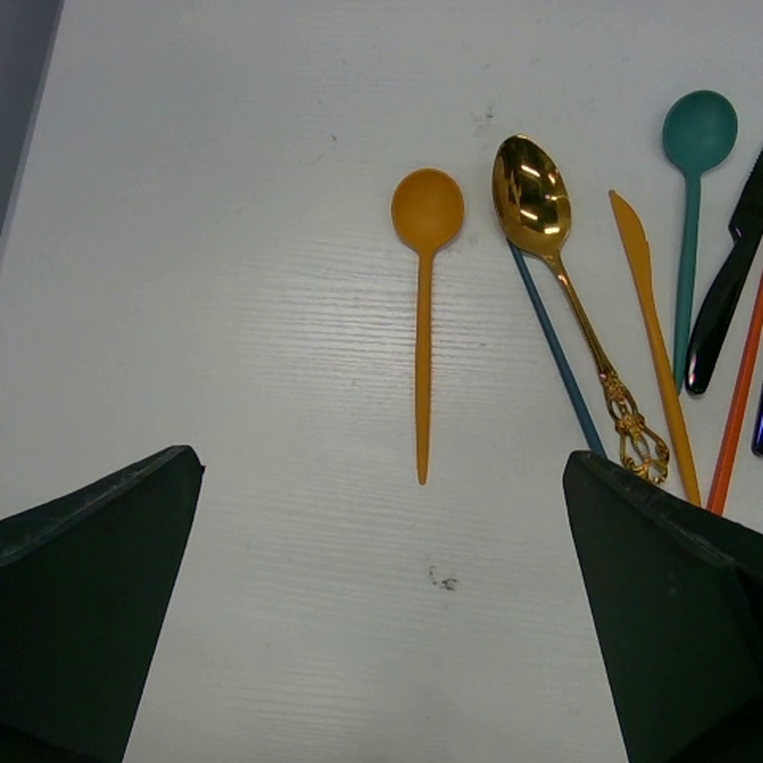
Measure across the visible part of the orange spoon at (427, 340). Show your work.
True span: about 17.5 cm
Endpoints: (427, 169), (427, 480)
Span in the image = 480 - 169 = 311 px
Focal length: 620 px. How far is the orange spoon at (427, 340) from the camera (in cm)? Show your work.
Distance from the camera = focal length * true span / span in the image = 620 * 17.5 / 311 = 34.9 cm
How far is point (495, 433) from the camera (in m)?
0.338
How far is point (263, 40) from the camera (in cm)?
39.5
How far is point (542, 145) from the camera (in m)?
0.369
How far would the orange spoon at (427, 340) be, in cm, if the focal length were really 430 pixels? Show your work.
Distance from the camera = focal length * true span / span in the image = 430 * 17.5 / 311 = 24.2 cm
